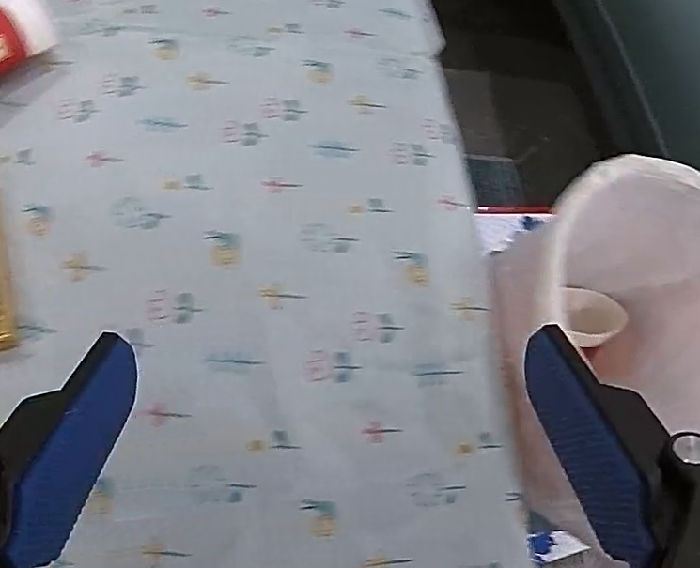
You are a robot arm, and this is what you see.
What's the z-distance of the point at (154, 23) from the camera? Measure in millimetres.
326 millimetres.

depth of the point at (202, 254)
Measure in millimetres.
277 millimetres.

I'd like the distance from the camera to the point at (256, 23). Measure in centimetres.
34.4 centimetres.

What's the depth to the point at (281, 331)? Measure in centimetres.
27.1 centimetres.

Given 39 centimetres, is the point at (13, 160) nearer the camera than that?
Yes.

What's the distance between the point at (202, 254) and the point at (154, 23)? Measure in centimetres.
16.6 centimetres.

